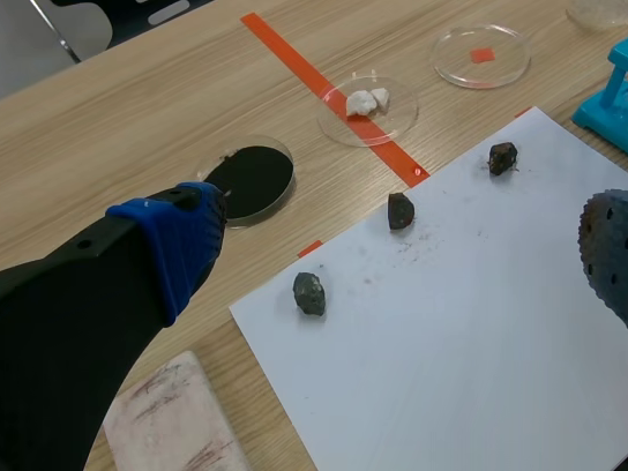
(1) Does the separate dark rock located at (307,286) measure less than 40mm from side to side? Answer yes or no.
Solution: yes
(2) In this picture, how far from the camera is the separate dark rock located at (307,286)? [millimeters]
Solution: 295
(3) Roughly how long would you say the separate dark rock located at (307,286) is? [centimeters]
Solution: 2.7
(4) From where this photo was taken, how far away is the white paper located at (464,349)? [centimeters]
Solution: 27.9
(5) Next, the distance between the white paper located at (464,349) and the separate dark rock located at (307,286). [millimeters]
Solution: 106
